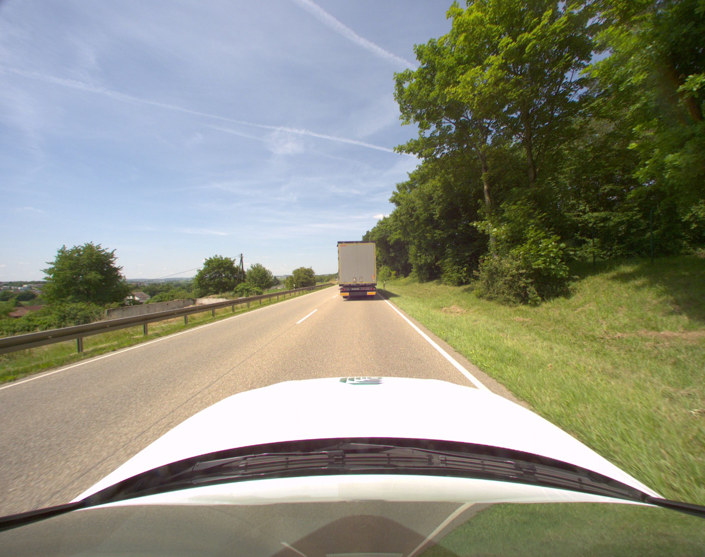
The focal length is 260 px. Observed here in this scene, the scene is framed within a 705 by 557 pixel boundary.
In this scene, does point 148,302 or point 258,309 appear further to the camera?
point 148,302

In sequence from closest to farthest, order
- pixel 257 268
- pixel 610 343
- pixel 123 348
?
pixel 610 343 → pixel 123 348 → pixel 257 268

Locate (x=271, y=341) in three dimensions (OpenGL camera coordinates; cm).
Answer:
(-214, -158, -659)

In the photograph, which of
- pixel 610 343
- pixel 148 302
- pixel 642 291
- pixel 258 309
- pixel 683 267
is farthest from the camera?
pixel 148 302

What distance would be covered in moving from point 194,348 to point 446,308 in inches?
450

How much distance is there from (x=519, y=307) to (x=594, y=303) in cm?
231

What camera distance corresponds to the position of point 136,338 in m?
8.18

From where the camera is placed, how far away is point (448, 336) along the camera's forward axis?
6406 millimetres

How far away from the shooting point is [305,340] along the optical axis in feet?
21.6

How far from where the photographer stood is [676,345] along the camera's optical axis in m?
4.95

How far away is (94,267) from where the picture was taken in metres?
44.9

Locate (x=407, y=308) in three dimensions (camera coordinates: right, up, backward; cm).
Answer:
(224, -140, -1191)

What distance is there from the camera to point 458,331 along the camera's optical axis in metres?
6.78

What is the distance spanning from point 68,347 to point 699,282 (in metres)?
18.9

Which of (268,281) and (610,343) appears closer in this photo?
(610,343)

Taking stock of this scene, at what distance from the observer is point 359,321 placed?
30.0ft

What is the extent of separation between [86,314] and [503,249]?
128 feet

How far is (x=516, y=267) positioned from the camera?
11251mm

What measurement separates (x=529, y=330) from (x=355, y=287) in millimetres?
14284

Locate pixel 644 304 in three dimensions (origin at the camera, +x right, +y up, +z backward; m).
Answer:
(8.40, -0.79, -7.73)

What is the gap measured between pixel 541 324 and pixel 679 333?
103 inches

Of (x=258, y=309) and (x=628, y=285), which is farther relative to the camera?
(x=258, y=309)

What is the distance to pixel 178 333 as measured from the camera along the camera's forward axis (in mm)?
8988
